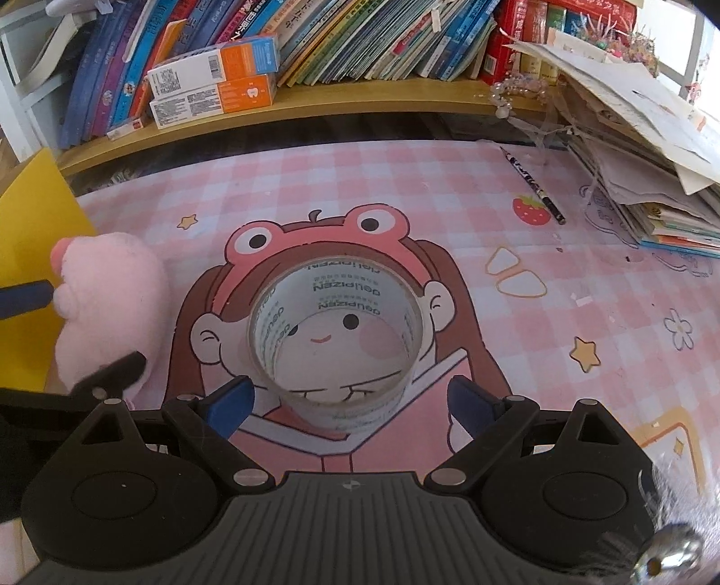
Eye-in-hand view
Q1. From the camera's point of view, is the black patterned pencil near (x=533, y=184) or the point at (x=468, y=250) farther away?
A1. The black patterned pencil near (x=533, y=184)

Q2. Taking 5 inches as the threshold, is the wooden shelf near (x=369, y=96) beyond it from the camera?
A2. Yes

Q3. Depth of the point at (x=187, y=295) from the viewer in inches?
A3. 8.6 inches

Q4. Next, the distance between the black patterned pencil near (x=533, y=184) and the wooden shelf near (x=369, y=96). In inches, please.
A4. 7.6 inches

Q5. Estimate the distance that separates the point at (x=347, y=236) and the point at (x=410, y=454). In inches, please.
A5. 6.1 inches

